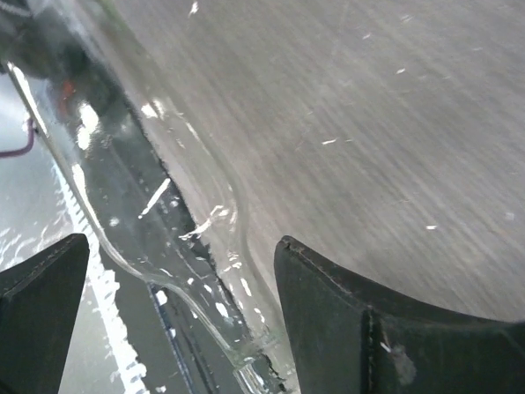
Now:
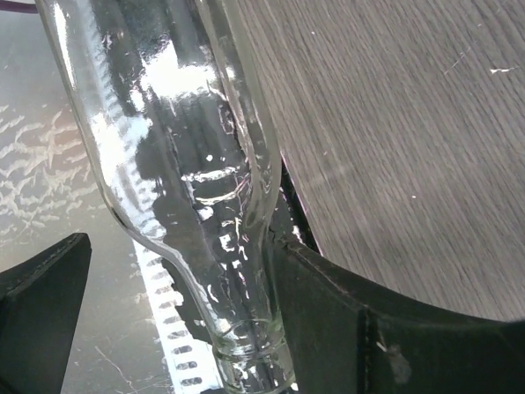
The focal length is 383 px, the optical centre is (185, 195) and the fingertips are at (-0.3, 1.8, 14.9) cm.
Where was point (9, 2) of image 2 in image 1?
[7, 152]
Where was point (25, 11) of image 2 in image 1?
[19, 155]
